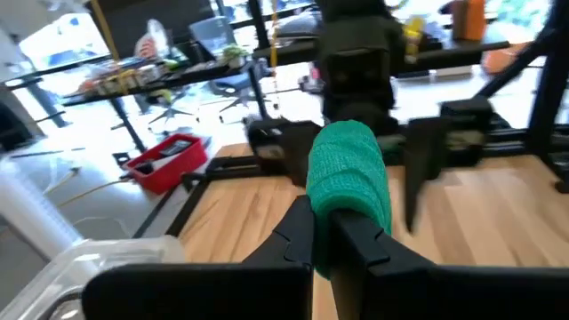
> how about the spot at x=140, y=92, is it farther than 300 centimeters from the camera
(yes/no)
No.
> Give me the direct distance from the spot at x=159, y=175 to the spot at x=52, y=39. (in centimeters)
252.3 centimeters.
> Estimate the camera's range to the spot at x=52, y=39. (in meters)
3.328 meters.
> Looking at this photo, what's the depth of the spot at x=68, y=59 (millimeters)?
3444 millimeters.
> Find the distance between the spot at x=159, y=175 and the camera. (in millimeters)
2323 millimeters.
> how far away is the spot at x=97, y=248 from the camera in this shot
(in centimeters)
39.6 centimeters.
